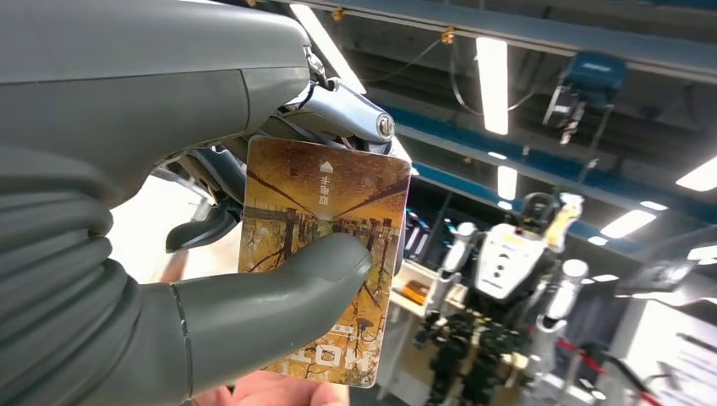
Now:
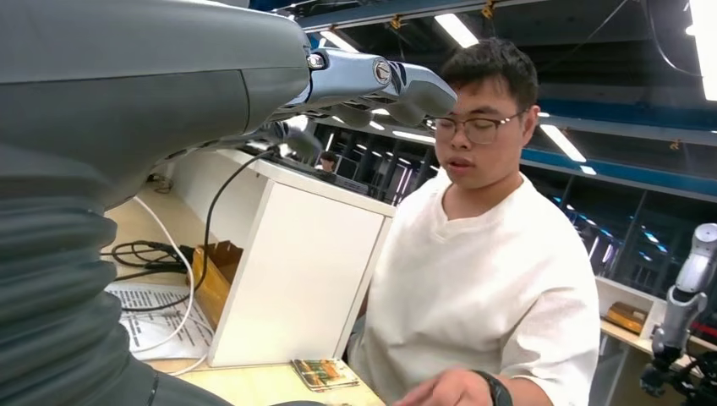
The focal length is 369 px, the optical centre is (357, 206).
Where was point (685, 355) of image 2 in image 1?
[442, 318]
